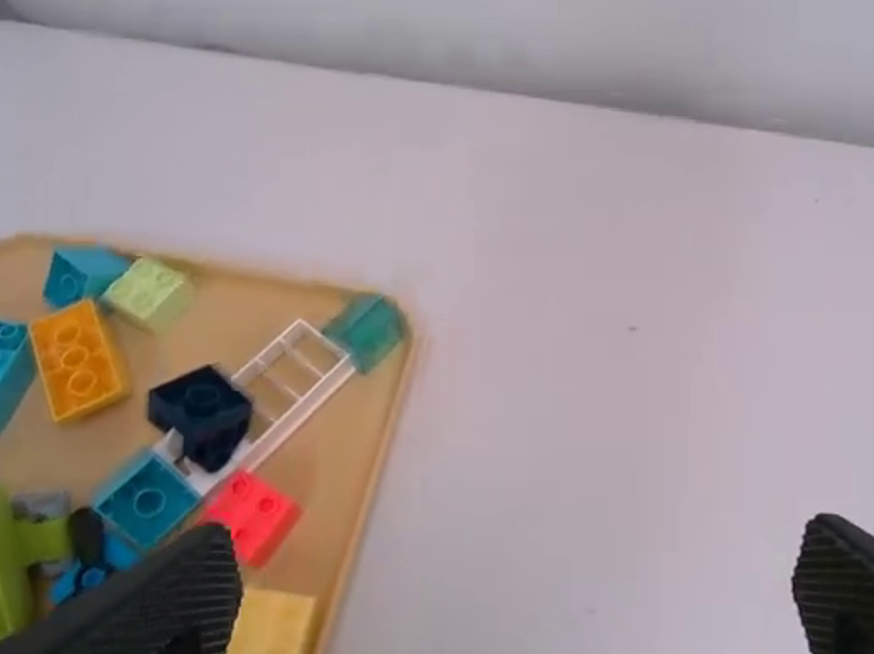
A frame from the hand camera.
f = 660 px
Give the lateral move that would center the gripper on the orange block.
22.7 cm left.
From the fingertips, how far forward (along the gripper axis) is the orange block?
22.3 cm.
